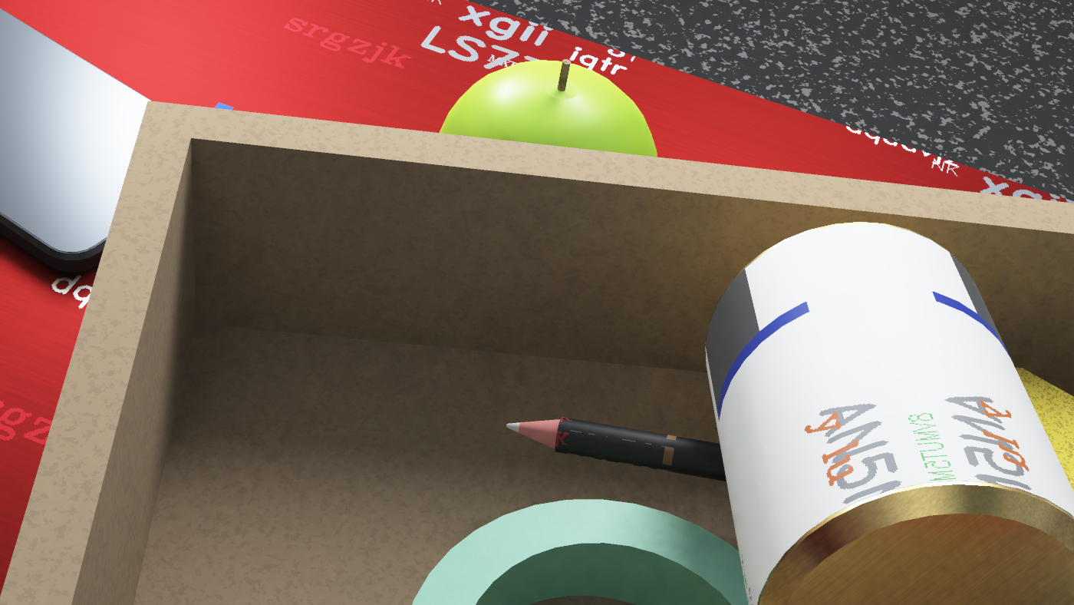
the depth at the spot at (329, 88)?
54 cm

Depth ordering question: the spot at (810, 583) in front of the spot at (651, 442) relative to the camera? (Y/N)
Y

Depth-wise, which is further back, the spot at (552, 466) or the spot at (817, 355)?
the spot at (552, 466)

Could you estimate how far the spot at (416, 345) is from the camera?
46 cm

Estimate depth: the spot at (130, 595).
37 cm

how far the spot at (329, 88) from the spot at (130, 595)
23 cm

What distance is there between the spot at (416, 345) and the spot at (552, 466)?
6 cm

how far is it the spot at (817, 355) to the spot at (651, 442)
7 cm

